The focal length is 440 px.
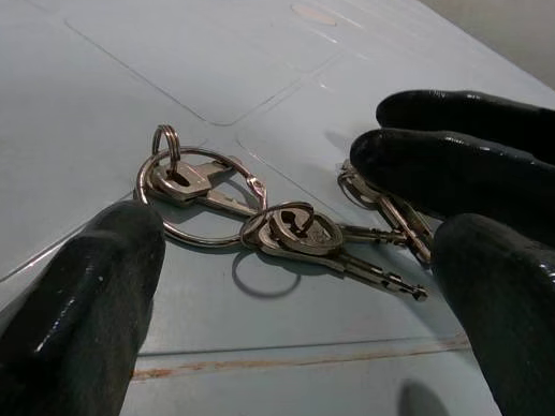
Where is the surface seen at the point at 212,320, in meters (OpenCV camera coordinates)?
(-0.016, 0.028, 0.109)

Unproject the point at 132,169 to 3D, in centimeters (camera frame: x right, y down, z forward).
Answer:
(-4.7, -1.2, 14.2)

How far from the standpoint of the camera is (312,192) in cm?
17.1

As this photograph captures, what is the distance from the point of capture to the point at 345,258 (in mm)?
140

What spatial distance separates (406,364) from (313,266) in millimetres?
38

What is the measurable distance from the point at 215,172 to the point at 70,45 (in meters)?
0.11

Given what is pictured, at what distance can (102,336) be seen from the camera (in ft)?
0.22

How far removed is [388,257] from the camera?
6.09 inches

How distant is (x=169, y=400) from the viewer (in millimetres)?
90

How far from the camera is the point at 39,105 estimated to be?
0.496ft

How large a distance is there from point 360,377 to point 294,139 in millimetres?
116

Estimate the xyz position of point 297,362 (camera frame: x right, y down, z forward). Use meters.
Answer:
(0.005, 0.038, 0.108)

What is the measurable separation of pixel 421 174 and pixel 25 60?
160mm

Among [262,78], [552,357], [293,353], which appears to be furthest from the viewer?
[262,78]

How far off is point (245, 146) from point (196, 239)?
0.217 ft

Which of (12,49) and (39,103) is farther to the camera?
(12,49)

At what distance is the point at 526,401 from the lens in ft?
0.24

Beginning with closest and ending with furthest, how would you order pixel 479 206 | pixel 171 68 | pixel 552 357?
1. pixel 552 357
2. pixel 479 206
3. pixel 171 68

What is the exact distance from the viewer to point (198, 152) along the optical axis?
158 mm

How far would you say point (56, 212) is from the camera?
0.386 feet

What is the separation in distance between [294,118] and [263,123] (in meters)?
0.02

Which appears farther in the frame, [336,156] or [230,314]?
[336,156]

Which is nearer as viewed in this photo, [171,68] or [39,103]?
[39,103]
